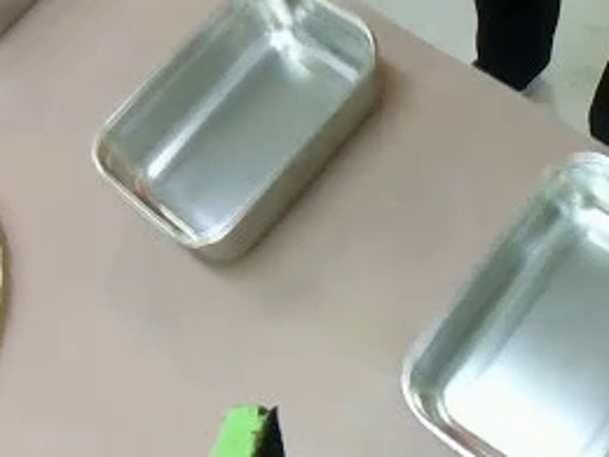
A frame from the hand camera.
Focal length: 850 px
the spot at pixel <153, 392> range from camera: 541mm
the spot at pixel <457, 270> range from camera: 519mm
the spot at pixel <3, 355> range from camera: 583mm
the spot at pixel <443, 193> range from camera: 542mm
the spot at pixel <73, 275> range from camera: 593mm
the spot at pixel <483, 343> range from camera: 493mm
